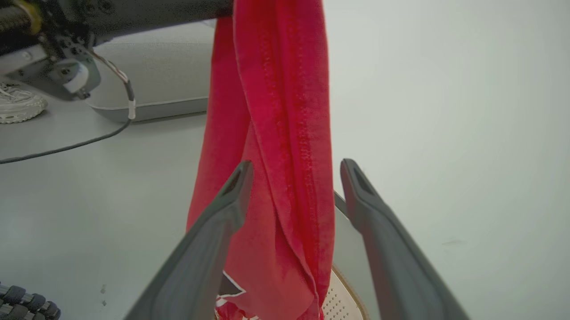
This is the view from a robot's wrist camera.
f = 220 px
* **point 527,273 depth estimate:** 31.4 cm
